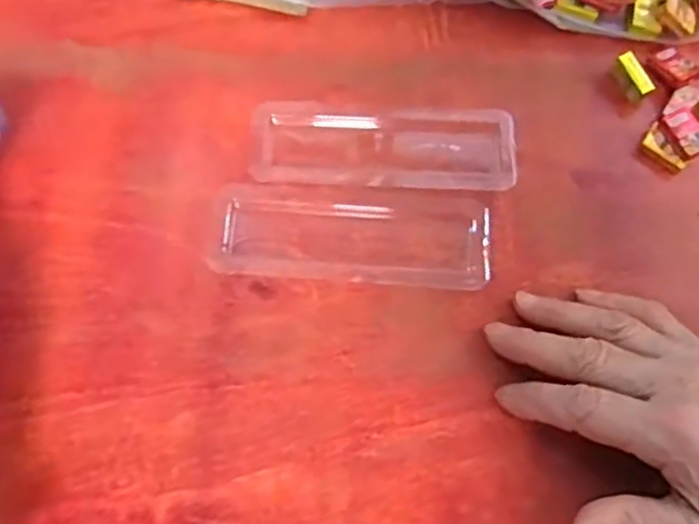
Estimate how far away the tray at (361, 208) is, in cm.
35.8
